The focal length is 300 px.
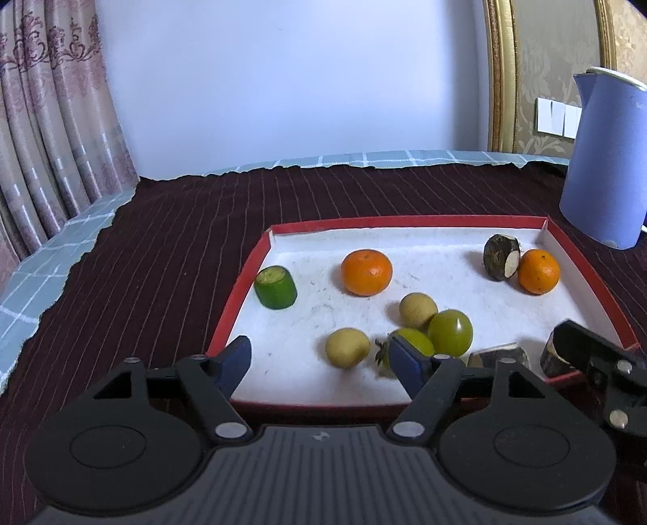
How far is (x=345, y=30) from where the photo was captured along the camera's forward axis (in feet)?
2.01

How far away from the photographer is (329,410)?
0.15 m

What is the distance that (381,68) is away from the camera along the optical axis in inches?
26.05

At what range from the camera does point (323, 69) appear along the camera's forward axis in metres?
0.69

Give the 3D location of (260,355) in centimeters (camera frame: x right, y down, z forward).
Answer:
(-4.6, 6.6, 22.1)

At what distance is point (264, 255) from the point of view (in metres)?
0.29

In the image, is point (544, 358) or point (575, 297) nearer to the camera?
point (544, 358)

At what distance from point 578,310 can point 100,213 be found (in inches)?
33.74

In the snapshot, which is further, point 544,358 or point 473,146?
point 473,146

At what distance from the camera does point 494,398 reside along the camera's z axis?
66 mm

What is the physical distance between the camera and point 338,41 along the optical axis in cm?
63.5

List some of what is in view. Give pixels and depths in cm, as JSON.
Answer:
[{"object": "dark striped cloth", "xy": [161, 242], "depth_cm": 38.8}, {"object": "red-rimmed white tray", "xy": [238, 299], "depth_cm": 23.7}]

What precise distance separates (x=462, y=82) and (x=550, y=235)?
60.4cm

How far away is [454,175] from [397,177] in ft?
0.32

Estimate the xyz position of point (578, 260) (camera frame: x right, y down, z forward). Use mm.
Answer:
(252, -8, 217)

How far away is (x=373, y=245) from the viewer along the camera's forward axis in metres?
0.31

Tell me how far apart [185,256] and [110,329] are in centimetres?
13.4

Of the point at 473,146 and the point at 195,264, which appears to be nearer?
the point at 195,264
